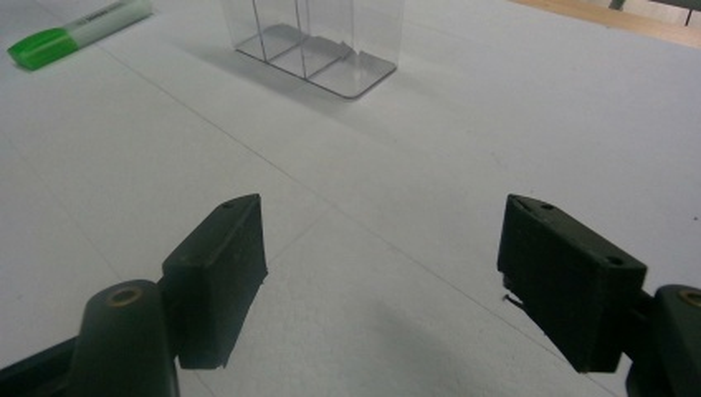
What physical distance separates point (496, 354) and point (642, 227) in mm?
104

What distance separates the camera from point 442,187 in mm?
193

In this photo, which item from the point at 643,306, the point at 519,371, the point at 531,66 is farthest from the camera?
the point at 531,66

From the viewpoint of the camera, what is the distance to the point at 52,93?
257 millimetres

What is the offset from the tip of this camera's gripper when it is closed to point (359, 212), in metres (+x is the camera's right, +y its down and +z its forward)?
(-0.004, 0.001, 0.071)

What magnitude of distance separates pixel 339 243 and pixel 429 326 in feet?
0.178

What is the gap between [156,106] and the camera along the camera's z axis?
0.245 metres

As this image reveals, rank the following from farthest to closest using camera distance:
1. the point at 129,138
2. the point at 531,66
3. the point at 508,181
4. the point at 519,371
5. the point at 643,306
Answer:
the point at 531,66
the point at 129,138
the point at 508,181
the point at 519,371
the point at 643,306

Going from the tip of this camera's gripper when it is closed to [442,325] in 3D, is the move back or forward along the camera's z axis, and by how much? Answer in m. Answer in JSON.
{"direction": "forward", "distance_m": 0.033}

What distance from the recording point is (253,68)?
274mm

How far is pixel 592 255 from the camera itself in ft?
0.220

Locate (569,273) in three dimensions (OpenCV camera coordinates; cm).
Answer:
(4.5, 1.5, 7.3)

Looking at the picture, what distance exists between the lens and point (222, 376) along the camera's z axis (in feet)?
0.441

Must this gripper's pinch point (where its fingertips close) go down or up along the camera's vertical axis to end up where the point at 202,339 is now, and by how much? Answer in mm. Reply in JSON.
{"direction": "down", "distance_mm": 21}

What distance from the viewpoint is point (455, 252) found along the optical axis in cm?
16.7

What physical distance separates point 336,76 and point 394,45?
0.049m

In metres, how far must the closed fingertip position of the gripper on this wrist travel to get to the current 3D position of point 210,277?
0.058

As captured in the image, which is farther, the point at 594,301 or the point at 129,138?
the point at 129,138

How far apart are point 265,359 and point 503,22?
327 mm

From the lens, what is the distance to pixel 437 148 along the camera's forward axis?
0.213 m

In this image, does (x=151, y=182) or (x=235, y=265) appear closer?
(x=235, y=265)

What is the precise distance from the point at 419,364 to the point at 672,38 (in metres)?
0.393

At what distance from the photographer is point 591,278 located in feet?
0.219

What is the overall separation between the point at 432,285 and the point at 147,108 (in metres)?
0.218

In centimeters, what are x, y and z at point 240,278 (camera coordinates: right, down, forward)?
(-2.5, 1.8, 8.2)

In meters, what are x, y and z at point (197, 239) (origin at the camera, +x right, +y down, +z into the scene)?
(-0.032, 0.009, 0.075)

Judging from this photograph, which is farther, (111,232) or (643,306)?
(111,232)
